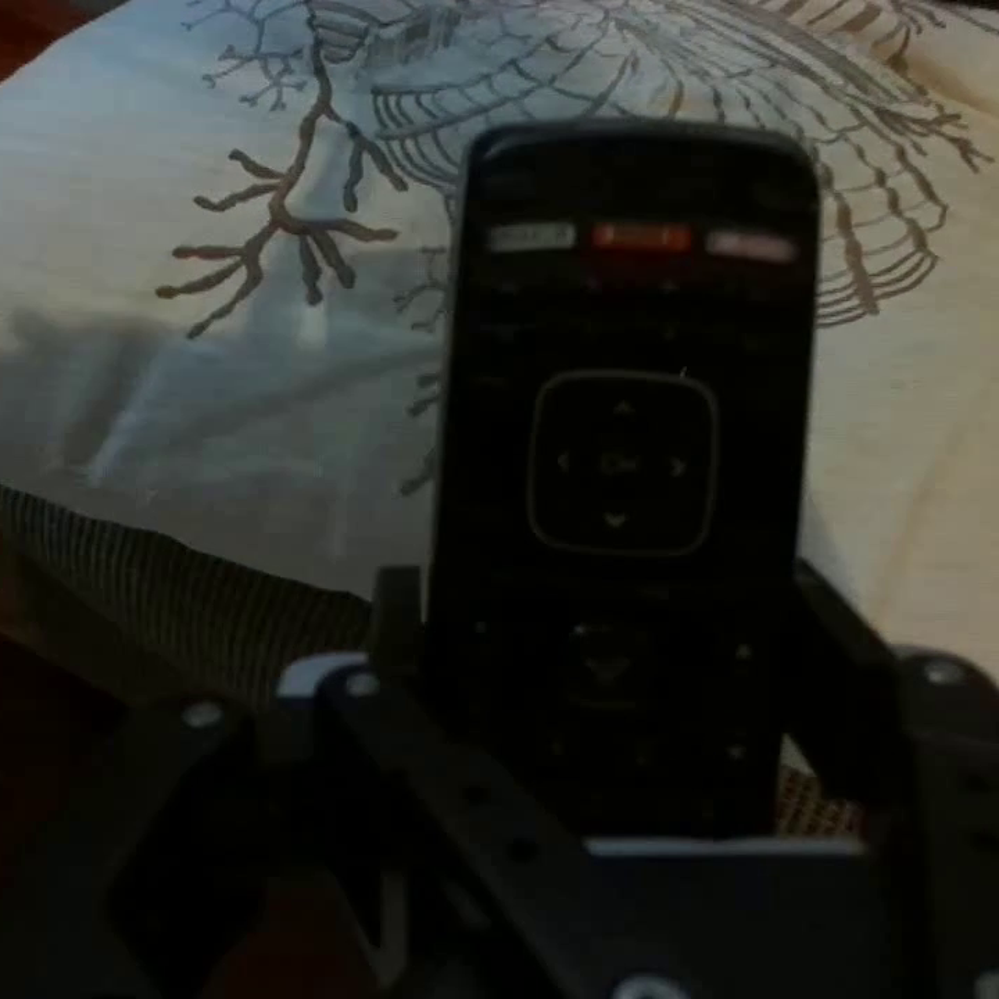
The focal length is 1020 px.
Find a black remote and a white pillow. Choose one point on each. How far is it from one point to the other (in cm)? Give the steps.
Black remote: at (633, 258), depth ≈ 14.1 cm
White pillow: at (115, 303), depth ≈ 27.3 cm
Gap across the image ≈ 11.2 cm
Depth gap = 27.3 - 14.1 = 13.2 cm
Total distance = √(gap across the image² + depth gap²) = √(11.2² + 13.2²) = 17.3 cm
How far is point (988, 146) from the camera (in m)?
0.350
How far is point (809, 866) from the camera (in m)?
0.095
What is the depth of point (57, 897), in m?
0.089
